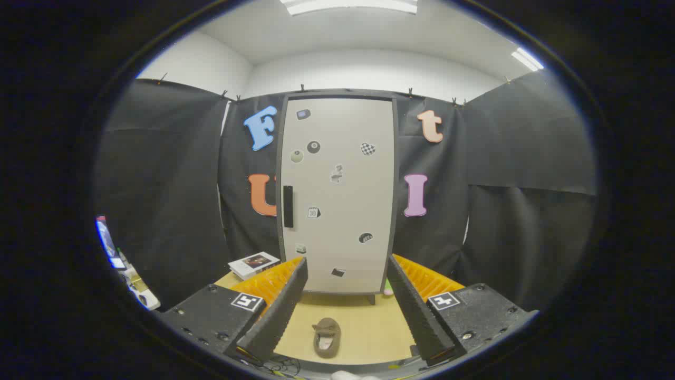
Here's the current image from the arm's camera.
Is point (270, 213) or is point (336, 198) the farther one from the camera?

point (270, 213)

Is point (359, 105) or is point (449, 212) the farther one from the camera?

point (449, 212)

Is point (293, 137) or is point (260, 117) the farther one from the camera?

point (260, 117)

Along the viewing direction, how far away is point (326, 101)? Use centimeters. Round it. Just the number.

49

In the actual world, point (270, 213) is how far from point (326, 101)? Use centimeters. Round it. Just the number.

88

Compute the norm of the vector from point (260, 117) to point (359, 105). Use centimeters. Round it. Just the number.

99

